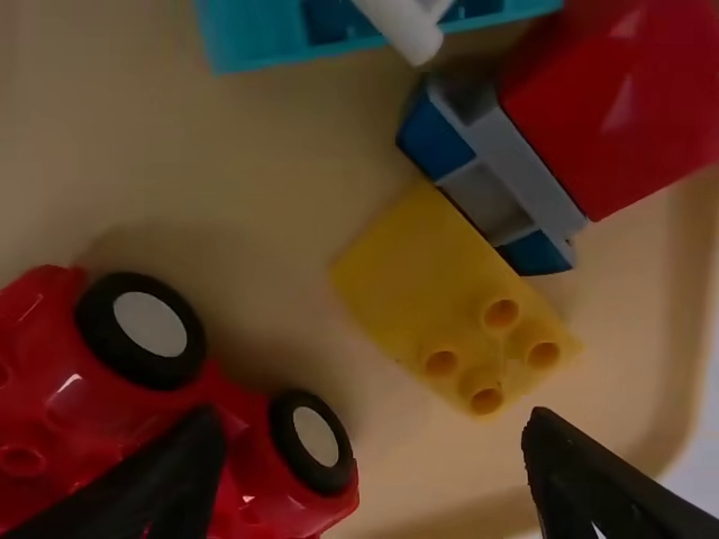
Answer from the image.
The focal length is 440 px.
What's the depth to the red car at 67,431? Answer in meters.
Roughly 0.076 meters from the viewpoint.
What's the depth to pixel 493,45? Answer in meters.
Roughly 0.086 meters from the viewpoint.
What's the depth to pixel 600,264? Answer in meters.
Roughly 0.115 meters from the viewpoint.
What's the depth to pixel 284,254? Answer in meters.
Roughly 0.102 meters from the viewpoint.
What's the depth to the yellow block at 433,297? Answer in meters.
Roughly 0.093 meters from the viewpoint.
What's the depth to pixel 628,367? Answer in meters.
Roughly 0.133 meters from the viewpoint.
